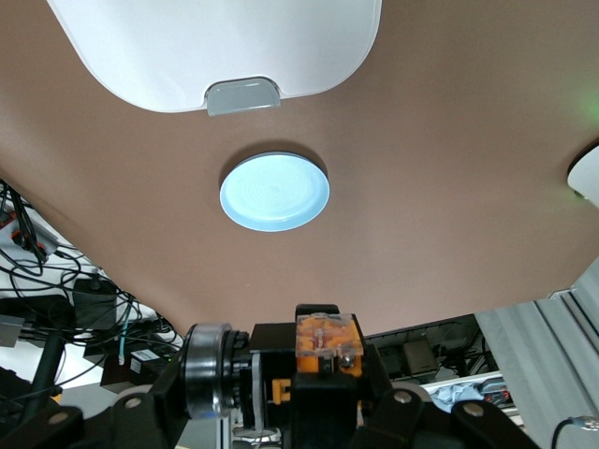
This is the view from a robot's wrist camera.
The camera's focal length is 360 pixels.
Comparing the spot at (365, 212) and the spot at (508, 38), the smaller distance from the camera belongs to the spot at (508, 38).
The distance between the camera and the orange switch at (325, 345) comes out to 5.0in.
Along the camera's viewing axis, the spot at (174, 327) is 40.7in out.
